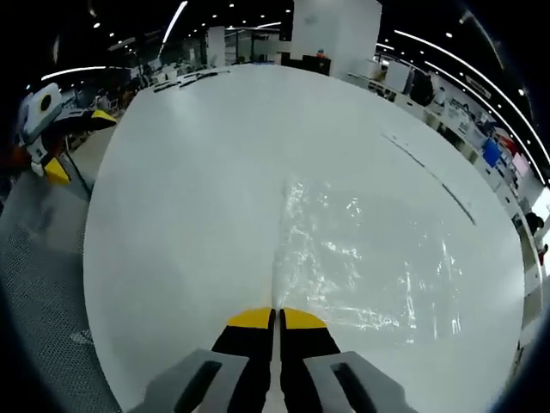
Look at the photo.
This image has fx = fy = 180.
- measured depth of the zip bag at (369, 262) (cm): 15.1
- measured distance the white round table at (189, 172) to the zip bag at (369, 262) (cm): 23.2
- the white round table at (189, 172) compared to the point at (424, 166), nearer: white round table at (189, 172)
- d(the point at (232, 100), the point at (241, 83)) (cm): 27.4
